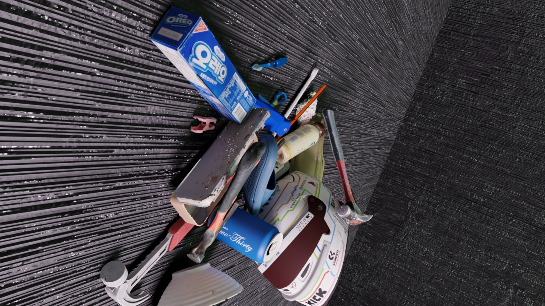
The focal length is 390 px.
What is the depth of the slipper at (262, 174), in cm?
81.0
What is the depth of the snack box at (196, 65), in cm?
58.5
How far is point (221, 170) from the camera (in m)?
0.628
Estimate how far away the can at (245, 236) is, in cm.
80.6
